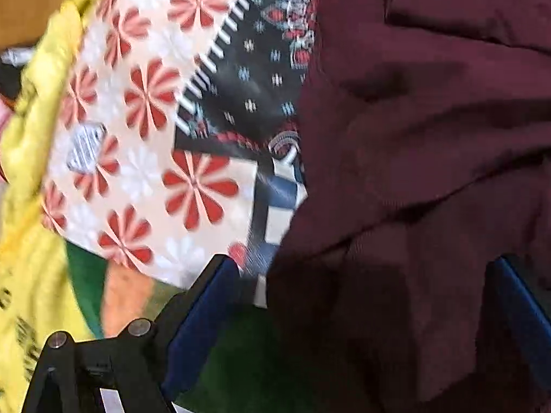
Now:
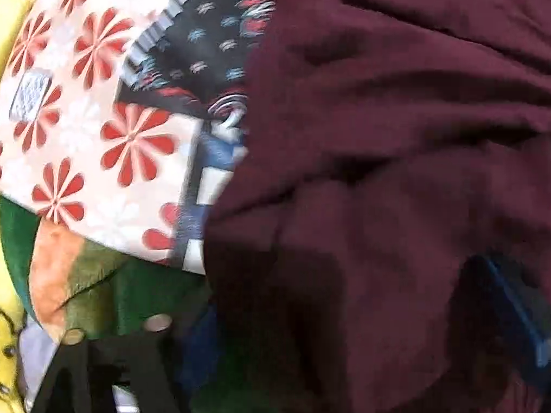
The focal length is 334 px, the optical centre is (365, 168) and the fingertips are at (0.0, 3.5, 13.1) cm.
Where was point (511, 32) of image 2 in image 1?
out of view
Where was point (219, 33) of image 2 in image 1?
[266, 69]
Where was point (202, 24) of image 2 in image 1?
[247, 62]
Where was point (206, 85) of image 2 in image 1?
[261, 123]
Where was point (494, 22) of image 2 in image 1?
[538, 23]
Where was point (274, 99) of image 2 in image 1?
[328, 135]
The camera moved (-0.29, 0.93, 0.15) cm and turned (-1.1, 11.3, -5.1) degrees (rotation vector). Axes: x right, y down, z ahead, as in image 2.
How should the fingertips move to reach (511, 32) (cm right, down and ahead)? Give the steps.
Same point in image 1: out of view, so can't triangulate
Estimated depth: about 19.1 cm
Right of the camera: about 9.6 cm
Down from the camera: about -8.9 cm
From the fingertips = (right, down, depth) - fingertips = (9.6, -8.9, 19.1) - (0.0, 3.5, 13.1) = (9.6, -12.4, 6.0) cm
Between the fingers? no
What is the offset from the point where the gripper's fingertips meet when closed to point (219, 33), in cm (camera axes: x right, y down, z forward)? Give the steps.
Same point in image 1: (266, 69)
Lens distortion: too large to triangulate
Estimated depth: about 15.9 cm
Right of the camera: about -7.9 cm
Down from the camera: about -7.4 cm
From the fingertips = (right, down, depth) - fingertips = (-7.9, -7.4, 15.9) - (0.0, 3.5, 13.1) = (-7.9, -10.9, 2.8) cm
Between the fingers? no
